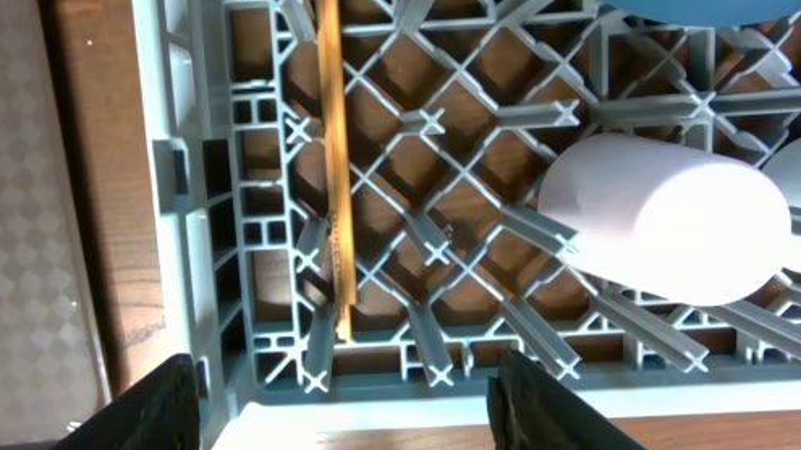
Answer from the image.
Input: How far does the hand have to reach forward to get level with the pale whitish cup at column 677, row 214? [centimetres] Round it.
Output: 10 centimetres
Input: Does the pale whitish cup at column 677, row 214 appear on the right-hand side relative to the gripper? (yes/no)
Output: yes
